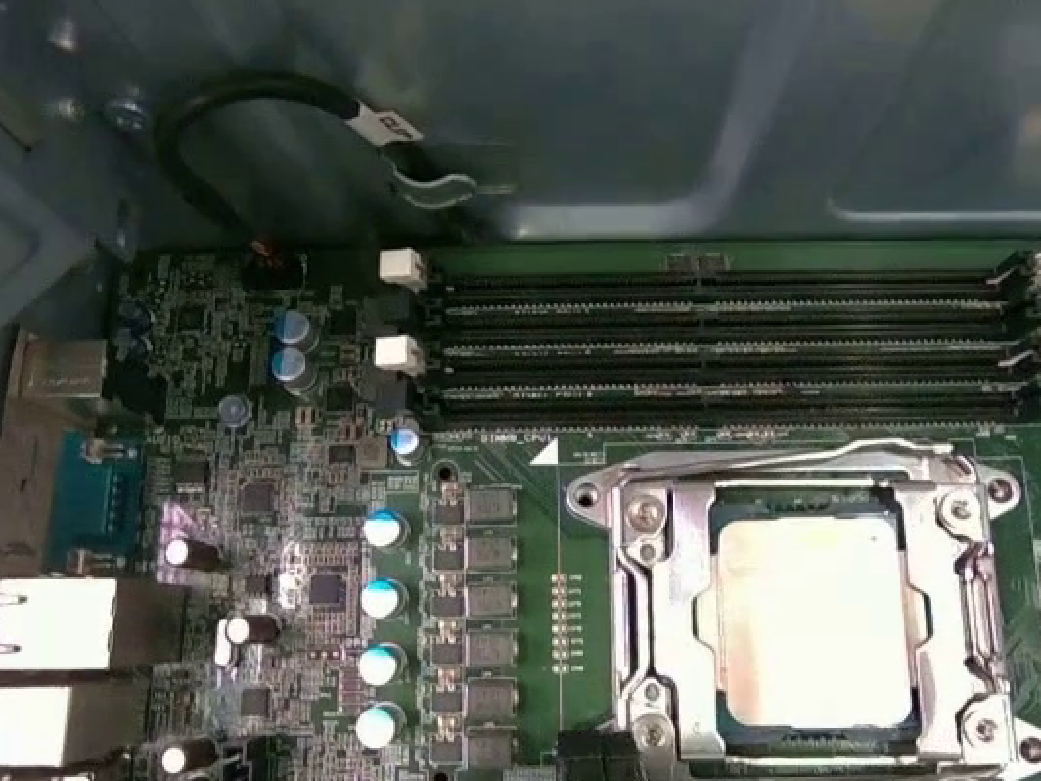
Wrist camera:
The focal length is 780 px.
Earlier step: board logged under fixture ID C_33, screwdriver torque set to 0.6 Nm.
Is the cpu at (811,621)'s width under 2 cm?
Answer: Nope
Not the pixel distance, the real one: how far is the socket at (987,627) from the cpu at (811,621)? Tell me briefly.
Answer: I'd say 3.9 cm.
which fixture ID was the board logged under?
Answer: It was logged under fixture ID C_33.
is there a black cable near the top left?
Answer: yes, a looped one
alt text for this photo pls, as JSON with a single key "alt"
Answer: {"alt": "Green circuit board inside a grey metal case, with a shiny square chip in a metal frame and a row of long dark slots above it"}
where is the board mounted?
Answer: It's inside a grey metal computer case.
